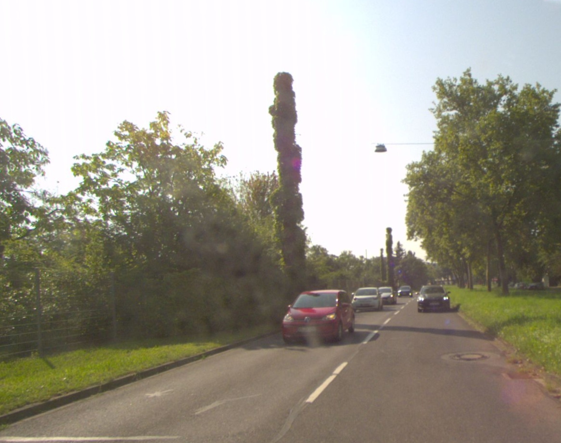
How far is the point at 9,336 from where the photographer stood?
1376 cm

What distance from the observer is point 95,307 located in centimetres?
1600

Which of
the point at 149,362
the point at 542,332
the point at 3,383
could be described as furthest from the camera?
the point at 149,362

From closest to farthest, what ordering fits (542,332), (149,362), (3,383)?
(542,332) < (3,383) < (149,362)

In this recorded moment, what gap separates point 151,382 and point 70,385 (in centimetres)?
121

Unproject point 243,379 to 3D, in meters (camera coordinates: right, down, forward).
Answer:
(-0.63, 2.94, 8.44)

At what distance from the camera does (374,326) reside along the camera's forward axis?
16.8 m

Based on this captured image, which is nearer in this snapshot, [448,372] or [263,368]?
[448,372]

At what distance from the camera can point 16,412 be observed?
271 inches

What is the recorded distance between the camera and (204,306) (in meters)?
16.3

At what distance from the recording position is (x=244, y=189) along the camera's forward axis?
1739 inches

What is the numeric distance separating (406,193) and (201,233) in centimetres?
1482

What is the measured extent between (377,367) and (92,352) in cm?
865

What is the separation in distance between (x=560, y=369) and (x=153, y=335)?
40.2 ft

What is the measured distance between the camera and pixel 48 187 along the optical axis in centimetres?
2761

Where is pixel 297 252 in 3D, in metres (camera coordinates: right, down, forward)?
(0.97, 1.46, 21.34)

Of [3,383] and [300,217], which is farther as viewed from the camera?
[300,217]

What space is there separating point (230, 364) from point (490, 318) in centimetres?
803

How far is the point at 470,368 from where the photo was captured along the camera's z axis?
7760 millimetres

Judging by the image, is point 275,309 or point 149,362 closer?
point 149,362

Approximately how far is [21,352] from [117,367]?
5.15 metres

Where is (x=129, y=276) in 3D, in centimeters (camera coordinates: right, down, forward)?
(-437, 183, 1568)

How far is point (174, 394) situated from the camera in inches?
306
